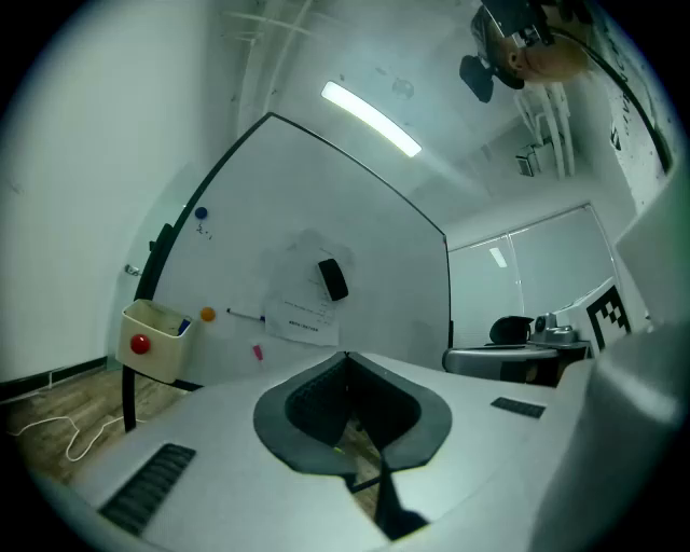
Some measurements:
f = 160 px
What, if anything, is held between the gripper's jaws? The gripper doesn't appear to be holding anything.
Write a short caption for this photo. A fisheye view past a gripper toward a whiteboard with magnets, a marker and a paper on it.
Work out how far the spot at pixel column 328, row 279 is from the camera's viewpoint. 0.447 m
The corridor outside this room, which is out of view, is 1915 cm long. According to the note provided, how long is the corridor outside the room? The corridor is 1915 cm long.
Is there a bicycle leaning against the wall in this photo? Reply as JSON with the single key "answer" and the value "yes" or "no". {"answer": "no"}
